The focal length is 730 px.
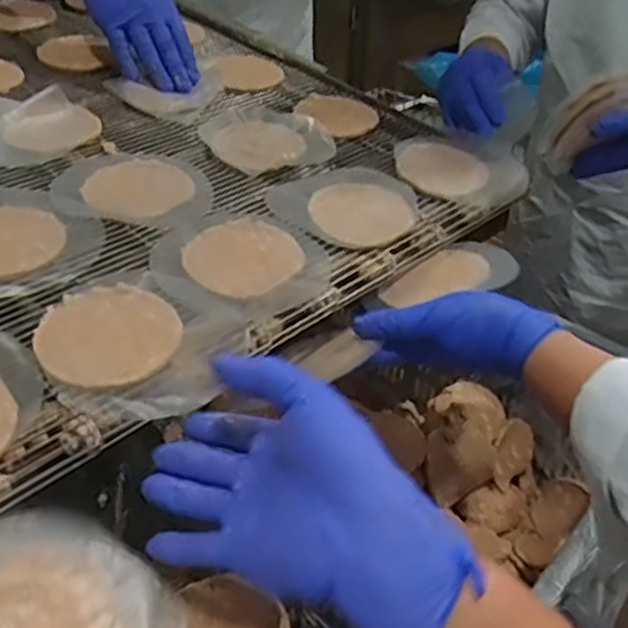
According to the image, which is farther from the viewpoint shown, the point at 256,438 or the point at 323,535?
the point at 256,438

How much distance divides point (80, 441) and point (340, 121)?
16.72 inches

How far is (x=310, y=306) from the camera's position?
51.7 centimetres

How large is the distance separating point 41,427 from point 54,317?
0.07 m

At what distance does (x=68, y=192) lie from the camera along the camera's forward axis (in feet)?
1.87

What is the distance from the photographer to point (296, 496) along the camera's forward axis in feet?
1.01

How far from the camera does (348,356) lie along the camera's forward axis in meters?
0.51

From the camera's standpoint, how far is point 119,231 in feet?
1.78

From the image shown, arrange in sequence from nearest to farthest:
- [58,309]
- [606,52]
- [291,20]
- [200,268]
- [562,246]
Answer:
[58,309] < [200,268] < [606,52] < [562,246] < [291,20]

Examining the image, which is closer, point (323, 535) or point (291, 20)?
point (323, 535)

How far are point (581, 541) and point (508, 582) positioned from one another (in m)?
0.27

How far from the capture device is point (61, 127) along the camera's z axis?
65.5 centimetres

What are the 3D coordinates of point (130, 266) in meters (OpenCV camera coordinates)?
(-0.125, -0.033, 0.501)

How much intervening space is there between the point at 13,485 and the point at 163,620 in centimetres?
10.7

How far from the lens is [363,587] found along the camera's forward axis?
283 mm

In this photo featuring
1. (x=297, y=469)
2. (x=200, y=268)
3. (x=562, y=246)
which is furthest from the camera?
(x=562, y=246)

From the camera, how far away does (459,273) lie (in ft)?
1.91

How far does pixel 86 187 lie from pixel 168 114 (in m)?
0.15

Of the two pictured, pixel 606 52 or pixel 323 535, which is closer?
pixel 323 535

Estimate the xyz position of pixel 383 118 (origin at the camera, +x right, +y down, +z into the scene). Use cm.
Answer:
(7.1, -19.9, 73.6)

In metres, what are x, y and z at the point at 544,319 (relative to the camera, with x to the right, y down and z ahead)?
(0.153, 0.004, 0.483)

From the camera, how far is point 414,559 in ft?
0.93

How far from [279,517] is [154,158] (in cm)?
40.2
